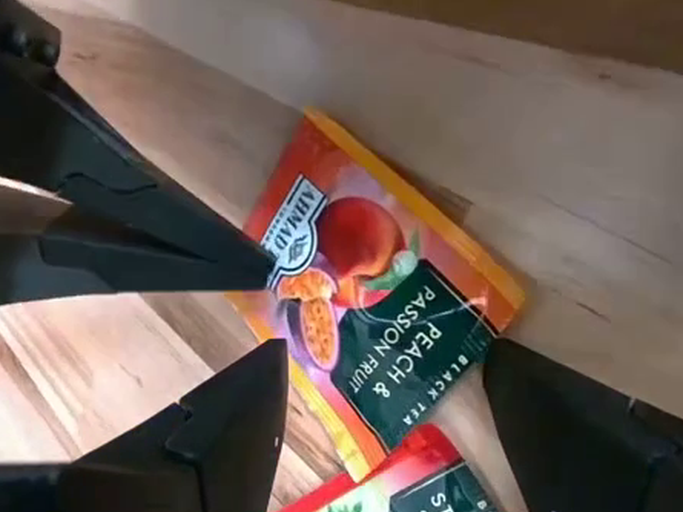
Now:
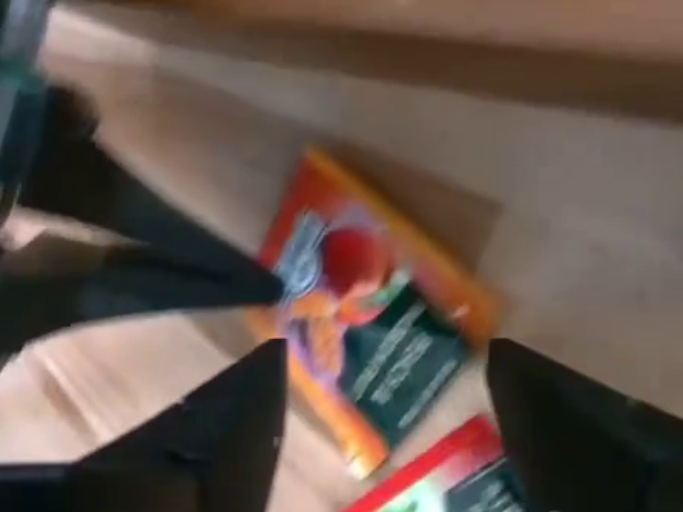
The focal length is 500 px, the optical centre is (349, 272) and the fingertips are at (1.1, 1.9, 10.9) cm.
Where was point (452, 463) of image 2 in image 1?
[401, 469]
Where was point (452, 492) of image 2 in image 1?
[398, 497]
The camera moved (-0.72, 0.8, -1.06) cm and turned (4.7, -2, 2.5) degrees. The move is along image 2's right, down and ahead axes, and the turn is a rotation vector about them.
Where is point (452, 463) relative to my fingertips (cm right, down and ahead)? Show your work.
Same point in image 1: (401, 469)
Lens distortion: small
Without the rotation = (401, 469) rotated by (-4.7, 2, -2.5) degrees = (431, 516)
Parallax in y = 516 - 463 = 53 px
Pixels from centre = 516 - 272 = 244 px
Depth = (focal length × move down - pixels from centre × move ahead) / parallax = (500 × 0.8 - 244 × (-1.06)) / 53 = (400 - (-258.64)) / 53 = 658.64 / 53 = 12.4 cm
Right of the camera = (x - centre x) × depth / focal length = (452 - 349) × 12.4 / 500 = 2.6 cm
Down from the camera = (y - centre y) × depth / focal length = (463 - 272) × 12.4 / 500 = 4.7 cm
Offset = (right, down, depth) - fingertips = (2.6, 4.7, 12.4) - (1.1, 1.9, 10.9) = (1.5, 2.8, 1.5) cm
If I closed now, would that point be between the fingertips? no
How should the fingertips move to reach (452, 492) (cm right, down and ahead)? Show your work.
Same point in image 1: (398, 497)
Lens distortion: small
Without the rotation = (398, 497) rotated by (-4.7, 2, -2.5) degrees = (429, 547)
Parallax in y = 547 - 492 = 55 px
Pixels from centre = 547 - 272 = 275 px
Depth = (focal length × move down - pixels from centre × move ahead) / parallax = (500 × 0.8 - 275 × (-1.06)) / 55 = (400 - (-291.5)) / 55 = 691.5 / 55 = 12.6 cm
Right of the camera = (x - centre x) × depth / focal length = (452 - 349) × 12.6 / 500 = 2.6 cm
Down from the camera = (y - centre y) × depth / focal length = (492 - 272) × 12.6 / 500 = 5.5 cm
Offset = (right, down, depth) - fingertips = (2.6, 5.5, 12.6) - (1.1, 1.9, 10.9) = (1.5, 3.6, 1.7) cm
If I closed now, would that point be between the fingertips? no
